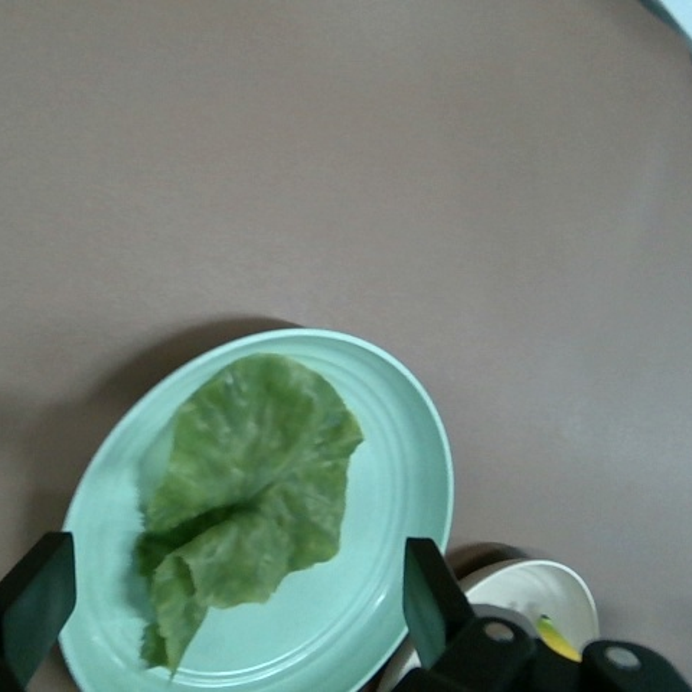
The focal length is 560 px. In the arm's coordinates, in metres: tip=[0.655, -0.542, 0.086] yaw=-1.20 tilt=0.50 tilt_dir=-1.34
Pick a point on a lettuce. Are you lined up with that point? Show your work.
Lettuce: pixel (244, 511)
Spot straight below the gripper: (163, 480)
Offset right in the picture ≈ 0.036 m
Offset up in the picture ≈ -0.021 m
Picture right, in the arm's axes = (cos(yaw), sin(yaw)) = (cos(-1.20), sin(-1.20)) = (0.362, -0.932)
Picture up, in the arm's axes = (-sin(yaw), cos(yaw)) = (0.932, 0.362)
Move = offset right · picture right + offset up · picture up = 0.036 · (0.362, -0.932) + (-0.021) · (0.932, 0.362) = (-0.007, -0.041) m
New position = tip + move = (0.655, -0.542) + (-0.007, -0.041) = (0.648, -0.583) m
Distance to move = √((-0.007)² + (-0.041)²) = 0.042 m
Lined up (within 0.02 m)? 0.042 ≥ 0.02, so no
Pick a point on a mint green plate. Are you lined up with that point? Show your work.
Mint green plate: pixel (330, 626)
Spot straight below the gripper: (163, 480)
Offset right in the picture ≈ 0.094 m
Offset up in the picture ≈ -0.109 m
Picture right, in the arm's axes = (cos(yaw), sin(yaw)) = (cos(-1.20), sin(-1.20)) = (0.362, -0.932)
Picture up, in the arm's axes = (-sin(yaw), cos(yaw)) = (0.932, 0.362)
Move = offset right · picture right + offset up · picture up = 0.094 · (0.362, -0.932) + (-0.109) · (0.932, 0.362) = (-0.068, -0.127) m
New position = tip + move = (0.655, -0.542) + (-0.068, -0.127) = (0.587, -0.669) m
Distance to move = √((-0.068)² + (-0.127)²) = 0.144 m
Lined up (within 0.02 m)? 0.144 ≥ 0.02, so no
